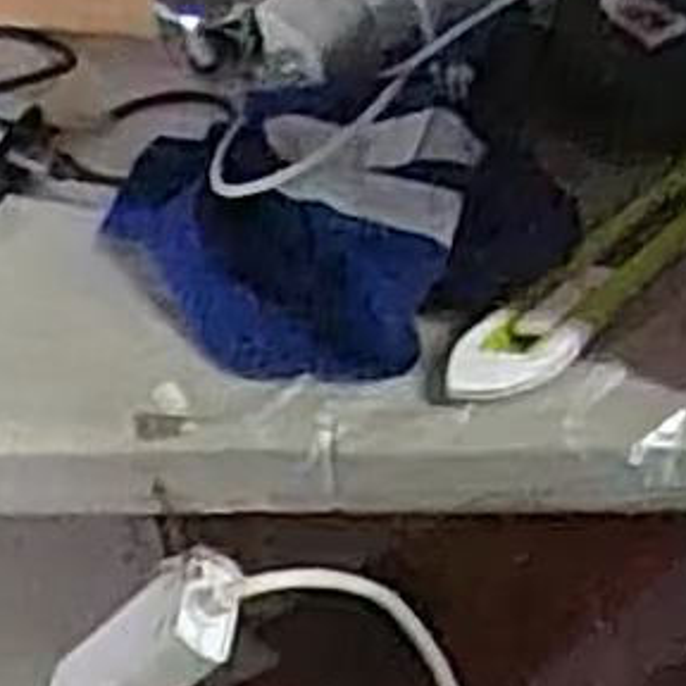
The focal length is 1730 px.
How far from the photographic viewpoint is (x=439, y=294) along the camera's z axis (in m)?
0.577

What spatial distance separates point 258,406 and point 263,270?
5.4cm

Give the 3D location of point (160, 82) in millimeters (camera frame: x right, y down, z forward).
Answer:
(-69, -99, 669)

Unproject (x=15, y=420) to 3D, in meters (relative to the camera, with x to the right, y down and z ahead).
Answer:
(-0.108, 0.026, 0.578)

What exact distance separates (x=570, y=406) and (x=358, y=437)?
0.232 ft

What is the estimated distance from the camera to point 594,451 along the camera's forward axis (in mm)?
566

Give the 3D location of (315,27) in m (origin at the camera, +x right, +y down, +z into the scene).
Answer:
(-0.010, -0.115, 0.639)

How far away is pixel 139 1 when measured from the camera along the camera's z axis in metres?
0.674

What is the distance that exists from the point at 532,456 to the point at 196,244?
0.142 m

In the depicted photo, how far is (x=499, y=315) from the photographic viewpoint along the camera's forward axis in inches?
22.42

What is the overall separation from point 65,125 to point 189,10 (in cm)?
6.4

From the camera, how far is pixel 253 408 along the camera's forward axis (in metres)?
0.569

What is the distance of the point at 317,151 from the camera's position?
0.583 meters

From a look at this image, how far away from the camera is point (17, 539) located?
0.611 metres

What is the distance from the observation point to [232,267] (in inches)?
23.82

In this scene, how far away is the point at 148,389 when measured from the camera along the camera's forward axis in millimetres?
581

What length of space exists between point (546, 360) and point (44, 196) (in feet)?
0.648

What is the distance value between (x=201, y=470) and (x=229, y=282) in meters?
0.070
